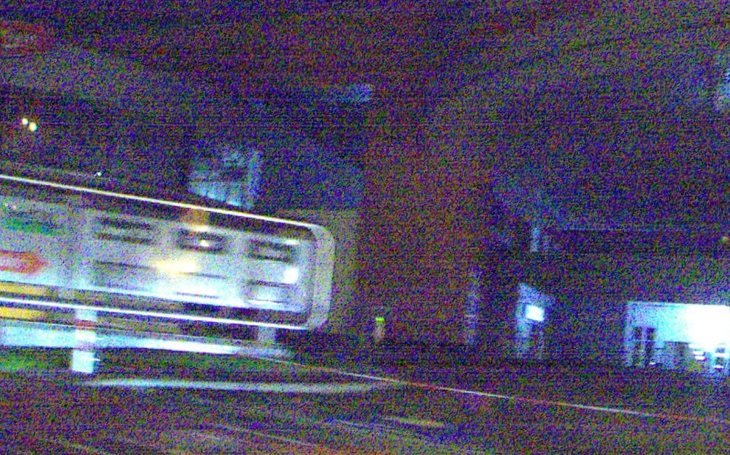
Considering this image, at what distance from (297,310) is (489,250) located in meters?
33.9

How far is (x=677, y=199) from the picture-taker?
50930mm

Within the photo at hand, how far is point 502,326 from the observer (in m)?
47.4

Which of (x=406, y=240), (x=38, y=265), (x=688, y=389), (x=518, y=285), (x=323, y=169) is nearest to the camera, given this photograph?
(x=38, y=265)

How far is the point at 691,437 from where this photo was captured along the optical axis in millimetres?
11859

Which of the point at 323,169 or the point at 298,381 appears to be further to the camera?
the point at 323,169

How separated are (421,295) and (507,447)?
33290 millimetres

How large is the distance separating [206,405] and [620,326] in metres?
64.4

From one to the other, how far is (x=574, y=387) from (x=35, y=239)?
11.9 metres

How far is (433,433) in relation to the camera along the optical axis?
9.99 metres

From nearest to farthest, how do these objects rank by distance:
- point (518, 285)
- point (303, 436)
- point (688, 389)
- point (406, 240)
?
point (303, 436) < point (688, 389) < point (406, 240) < point (518, 285)

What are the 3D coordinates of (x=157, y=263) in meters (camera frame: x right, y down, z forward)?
(-3.96, 0.65, 15.50)

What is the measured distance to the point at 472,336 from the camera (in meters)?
43.0

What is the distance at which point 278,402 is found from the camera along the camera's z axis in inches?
448

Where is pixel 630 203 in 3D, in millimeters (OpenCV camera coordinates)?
(16170, -1313, 52796)

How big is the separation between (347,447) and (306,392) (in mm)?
4100

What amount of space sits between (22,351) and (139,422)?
6.07 meters

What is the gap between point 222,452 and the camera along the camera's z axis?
24.3ft

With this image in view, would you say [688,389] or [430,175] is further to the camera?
[430,175]

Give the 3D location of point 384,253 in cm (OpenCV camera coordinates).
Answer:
(97, 134, 4414)

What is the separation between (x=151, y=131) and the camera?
42.7 m

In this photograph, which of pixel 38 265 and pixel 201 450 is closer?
pixel 201 450

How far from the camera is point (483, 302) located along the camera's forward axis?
44.6 meters
